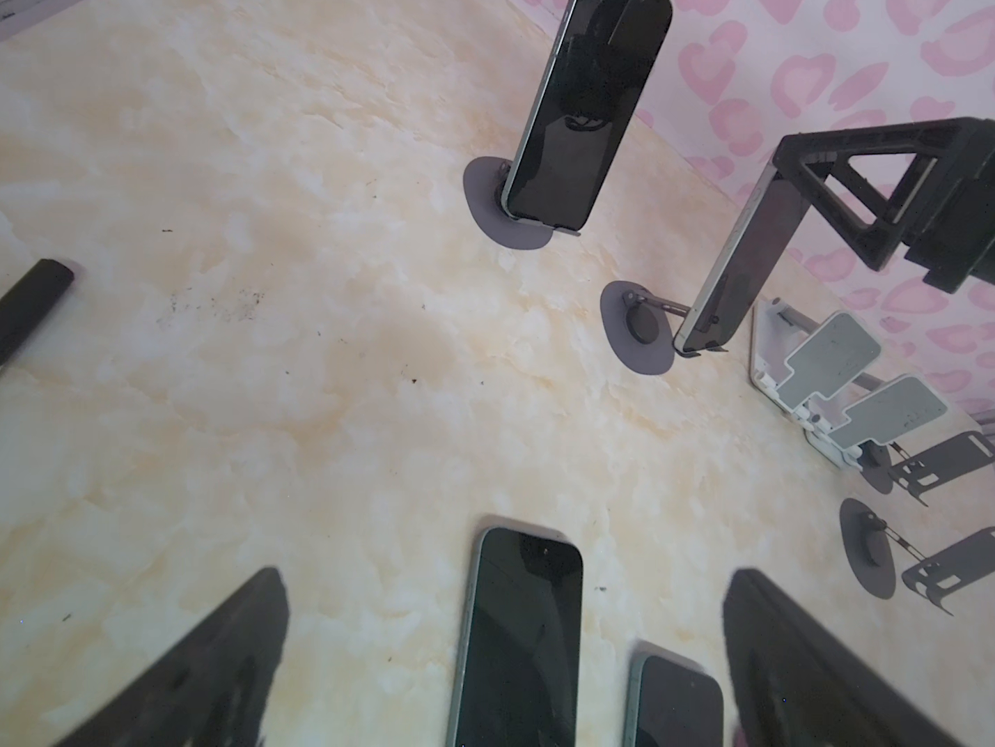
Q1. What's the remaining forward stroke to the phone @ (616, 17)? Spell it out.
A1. Twenty-six centimetres

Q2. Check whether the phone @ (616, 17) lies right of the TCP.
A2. Yes

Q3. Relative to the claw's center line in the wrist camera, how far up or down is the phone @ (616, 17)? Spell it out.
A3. Up by twelve centimetres

